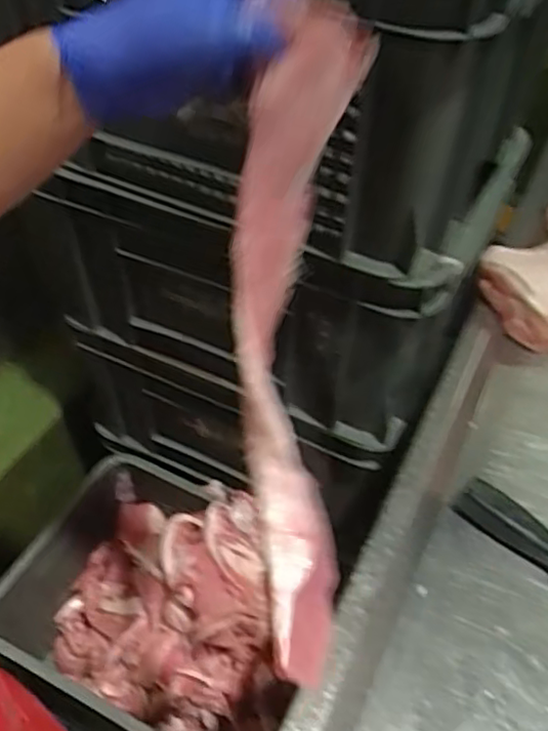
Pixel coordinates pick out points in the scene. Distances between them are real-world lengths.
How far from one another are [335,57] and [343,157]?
207 mm

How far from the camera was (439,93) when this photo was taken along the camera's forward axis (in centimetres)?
52.5

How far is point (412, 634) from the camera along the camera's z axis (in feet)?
1.835

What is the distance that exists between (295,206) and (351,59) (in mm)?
84

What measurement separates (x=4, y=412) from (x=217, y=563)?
48.0 centimetres

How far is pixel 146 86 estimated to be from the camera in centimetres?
38.4

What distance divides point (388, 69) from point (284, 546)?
0.353 meters

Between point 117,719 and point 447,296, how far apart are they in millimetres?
640

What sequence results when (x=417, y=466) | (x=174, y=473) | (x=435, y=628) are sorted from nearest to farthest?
1. (x=435, y=628)
2. (x=417, y=466)
3. (x=174, y=473)

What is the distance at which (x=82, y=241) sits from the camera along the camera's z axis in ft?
2.626

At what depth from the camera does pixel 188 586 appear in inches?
35.97

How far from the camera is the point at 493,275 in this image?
0.842m

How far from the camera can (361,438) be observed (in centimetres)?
80.3

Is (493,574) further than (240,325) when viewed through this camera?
Yes

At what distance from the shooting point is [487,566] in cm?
61.2

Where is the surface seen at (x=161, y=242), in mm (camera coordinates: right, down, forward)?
(-127, -137, 750)

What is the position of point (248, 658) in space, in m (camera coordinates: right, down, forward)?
(-0.037, 0.419, 0.922)

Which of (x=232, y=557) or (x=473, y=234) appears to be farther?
(x=232, y=557)

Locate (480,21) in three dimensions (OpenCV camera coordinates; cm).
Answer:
(14.8, -24.6, 50.5)

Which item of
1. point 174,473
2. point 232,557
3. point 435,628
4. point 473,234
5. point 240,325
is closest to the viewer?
point 240,325

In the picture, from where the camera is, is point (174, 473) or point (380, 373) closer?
point (380, 373)

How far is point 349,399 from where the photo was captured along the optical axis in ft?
2.617

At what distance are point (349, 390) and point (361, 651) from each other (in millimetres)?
324
